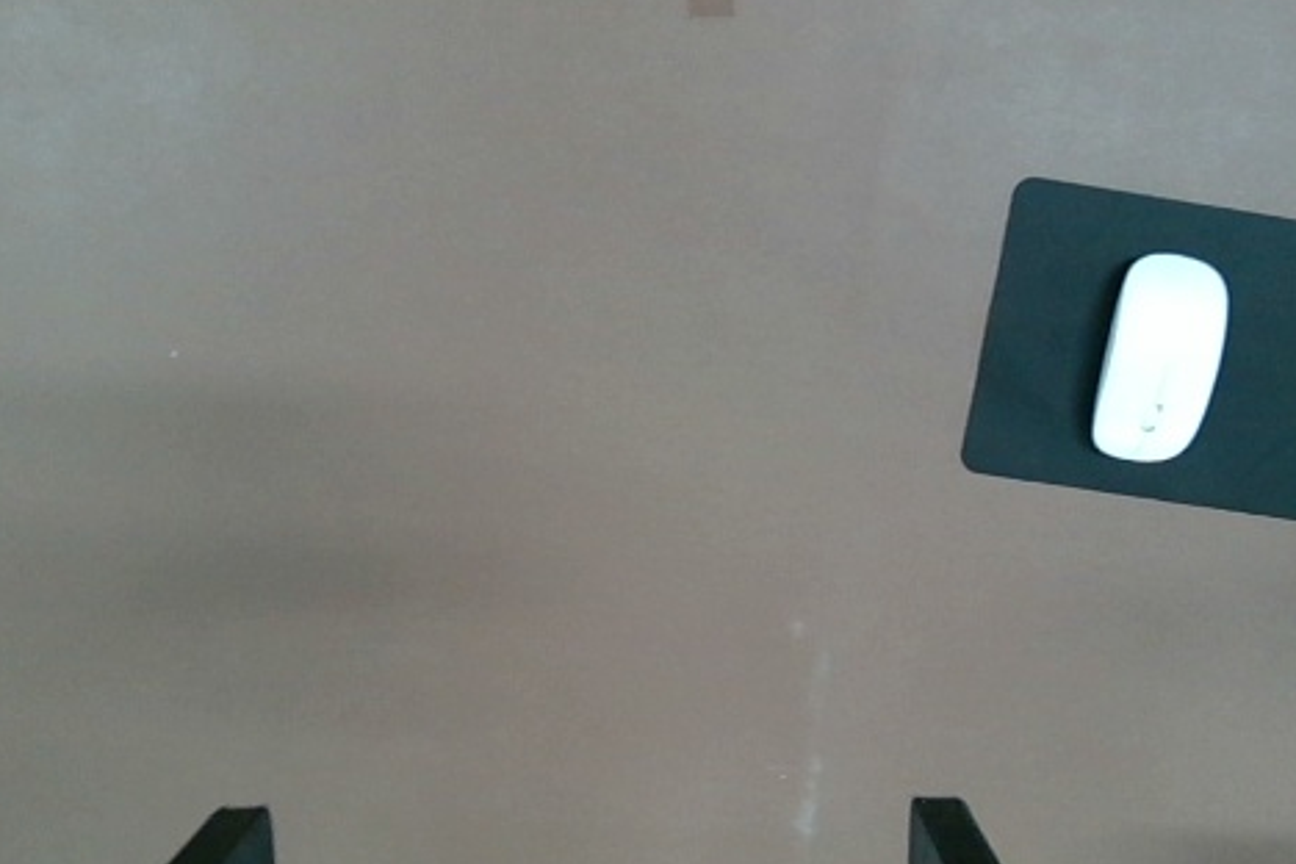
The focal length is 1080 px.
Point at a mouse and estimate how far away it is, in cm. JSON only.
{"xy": [1170, 319], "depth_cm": 55.9}
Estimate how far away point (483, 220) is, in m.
0.570
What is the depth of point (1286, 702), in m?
0.620
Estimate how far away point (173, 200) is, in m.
0.568
